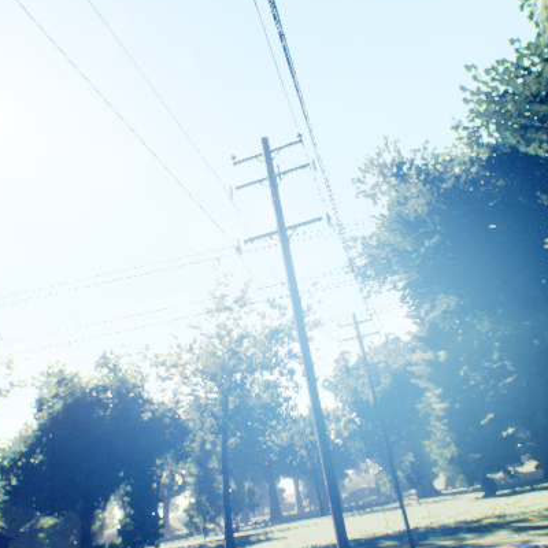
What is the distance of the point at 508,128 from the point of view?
2099 centimetres

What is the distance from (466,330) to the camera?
5351cm

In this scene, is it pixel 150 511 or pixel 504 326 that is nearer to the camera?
pixel 504 326

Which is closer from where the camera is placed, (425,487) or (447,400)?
(447,400)

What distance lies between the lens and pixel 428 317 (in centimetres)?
5450

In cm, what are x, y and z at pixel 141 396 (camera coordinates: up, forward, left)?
(-1712, 6075, 1816)

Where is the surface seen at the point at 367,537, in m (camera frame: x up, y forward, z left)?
(-17.97, 28.98, -6.42)

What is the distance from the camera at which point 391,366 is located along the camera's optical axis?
72.2 metres

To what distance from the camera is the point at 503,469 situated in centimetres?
4682

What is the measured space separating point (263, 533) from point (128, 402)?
24543mm

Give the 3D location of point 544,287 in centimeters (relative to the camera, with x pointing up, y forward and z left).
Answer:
(-122, 3746, -2368)

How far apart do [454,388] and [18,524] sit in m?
77.5

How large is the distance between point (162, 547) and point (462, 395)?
176 ft

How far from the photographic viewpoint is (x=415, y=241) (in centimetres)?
3797

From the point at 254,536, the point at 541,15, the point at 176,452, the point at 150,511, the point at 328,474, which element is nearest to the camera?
the point at 328,474

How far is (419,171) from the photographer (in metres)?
37.5

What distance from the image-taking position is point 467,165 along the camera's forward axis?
1519 inches

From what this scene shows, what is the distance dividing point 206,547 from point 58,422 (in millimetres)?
22401

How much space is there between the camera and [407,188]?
4099 cm

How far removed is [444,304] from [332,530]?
1012 inches

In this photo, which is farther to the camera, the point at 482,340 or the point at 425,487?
the point at 425,487

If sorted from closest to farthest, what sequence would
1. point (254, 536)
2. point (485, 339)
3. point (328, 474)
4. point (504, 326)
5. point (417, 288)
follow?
1. point (328, 474)
2. point (417, 288)
3. point (504, 326)
4. point (485, 339)
5. point (254, 536)

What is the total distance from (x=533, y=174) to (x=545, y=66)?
80.0ft
